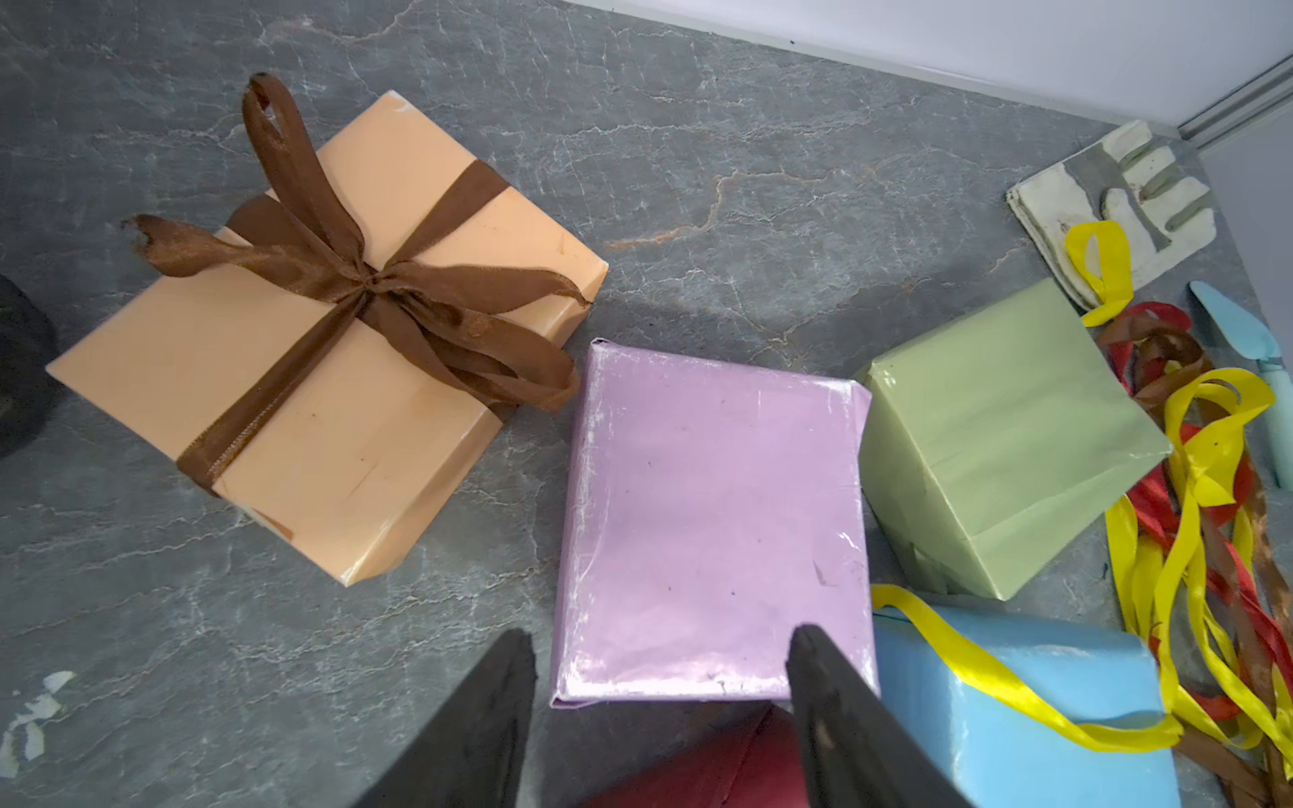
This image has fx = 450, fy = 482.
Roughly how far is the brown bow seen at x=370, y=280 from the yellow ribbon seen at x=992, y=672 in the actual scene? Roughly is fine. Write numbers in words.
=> Three hundred five millimetres
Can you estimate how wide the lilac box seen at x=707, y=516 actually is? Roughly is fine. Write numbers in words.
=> One hundred twenty-nine millimetres
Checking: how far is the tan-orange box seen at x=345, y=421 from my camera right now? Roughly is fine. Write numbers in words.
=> One hundred eighty millimetres
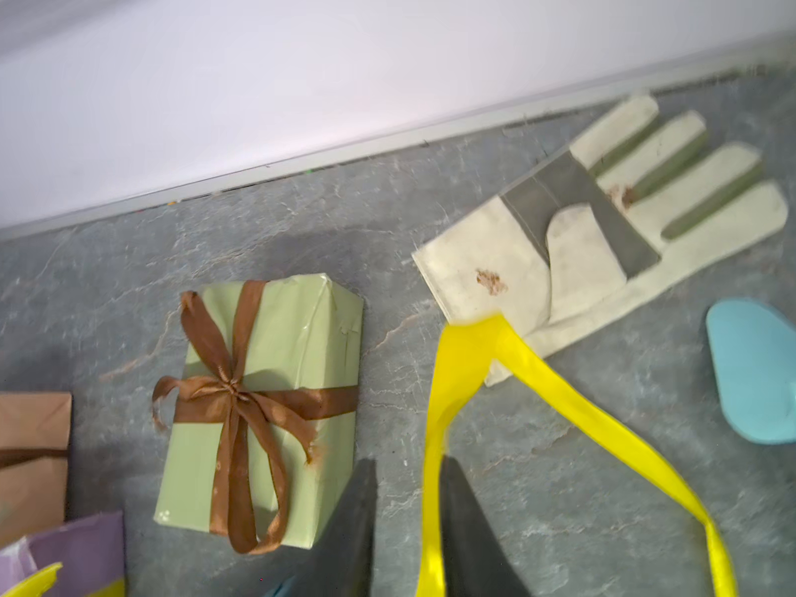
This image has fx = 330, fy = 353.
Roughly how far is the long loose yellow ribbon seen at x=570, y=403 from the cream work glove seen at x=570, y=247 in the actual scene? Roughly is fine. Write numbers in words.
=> One hundred fourteen millimetres
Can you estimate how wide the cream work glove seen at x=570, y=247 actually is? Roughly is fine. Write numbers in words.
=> One hundred thirty-nine millimetres
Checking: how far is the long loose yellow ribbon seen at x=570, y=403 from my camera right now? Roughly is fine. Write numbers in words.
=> Two hundred fifty-one millimetres
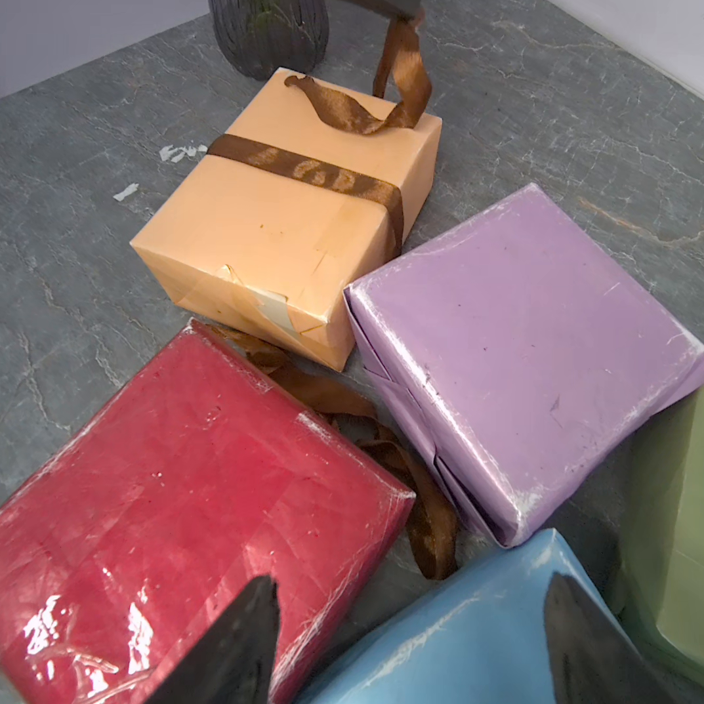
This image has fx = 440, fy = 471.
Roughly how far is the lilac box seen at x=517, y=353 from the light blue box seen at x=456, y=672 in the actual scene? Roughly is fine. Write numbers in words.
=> One hundred twenty-five millimetres
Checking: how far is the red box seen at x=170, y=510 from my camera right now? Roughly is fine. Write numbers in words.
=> One hundred eighty-one millimetres
